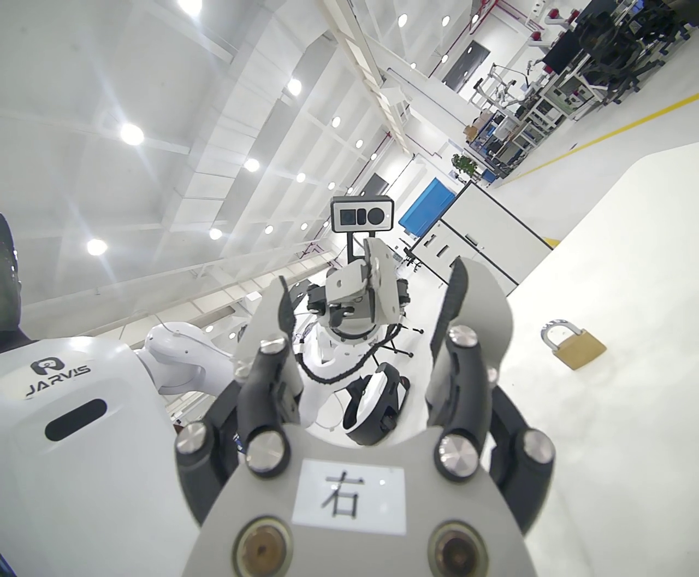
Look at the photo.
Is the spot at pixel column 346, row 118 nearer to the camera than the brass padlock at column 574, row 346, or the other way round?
brass padlock at column 574, row 346

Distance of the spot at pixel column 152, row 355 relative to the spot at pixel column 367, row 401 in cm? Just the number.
155

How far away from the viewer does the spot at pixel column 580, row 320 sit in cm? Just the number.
34

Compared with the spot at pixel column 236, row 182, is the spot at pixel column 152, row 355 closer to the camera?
yes

